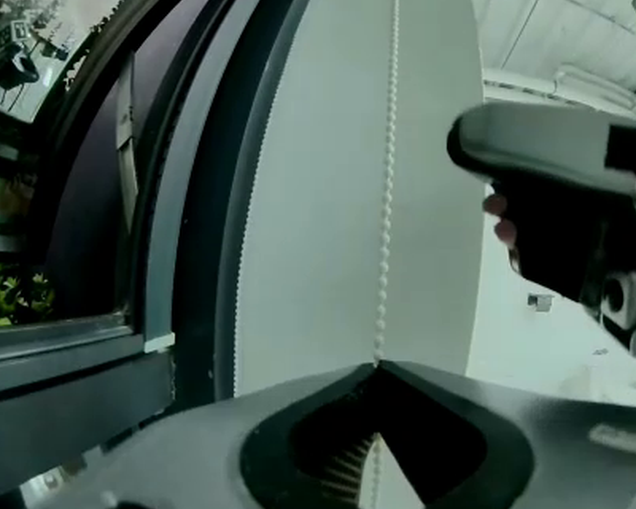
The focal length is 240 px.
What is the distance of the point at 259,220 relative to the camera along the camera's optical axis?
0.241 meters

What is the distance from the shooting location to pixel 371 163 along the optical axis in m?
0.212

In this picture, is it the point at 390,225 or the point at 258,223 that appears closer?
the point at 390,225

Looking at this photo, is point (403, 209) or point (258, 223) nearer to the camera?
point (403, 209)

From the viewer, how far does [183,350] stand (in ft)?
0.720

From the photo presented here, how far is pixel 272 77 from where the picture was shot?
0.225 meters

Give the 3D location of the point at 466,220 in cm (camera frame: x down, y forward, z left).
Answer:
(-3.1, 18.4, -13.0)

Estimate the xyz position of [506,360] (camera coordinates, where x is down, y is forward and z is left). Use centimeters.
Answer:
(77.5, 129.0, -130.1)

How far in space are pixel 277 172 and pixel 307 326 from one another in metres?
0.155

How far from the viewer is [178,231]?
0.204m

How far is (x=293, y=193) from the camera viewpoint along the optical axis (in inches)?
9.16

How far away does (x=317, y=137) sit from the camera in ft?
0.752

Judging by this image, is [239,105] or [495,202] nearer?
[495,202]

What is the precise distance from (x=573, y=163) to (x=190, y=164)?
0.859ft

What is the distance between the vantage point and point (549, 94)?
925 millimetres

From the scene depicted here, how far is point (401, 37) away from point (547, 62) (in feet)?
6.508

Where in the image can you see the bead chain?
(388,148)

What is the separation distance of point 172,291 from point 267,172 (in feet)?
0.478
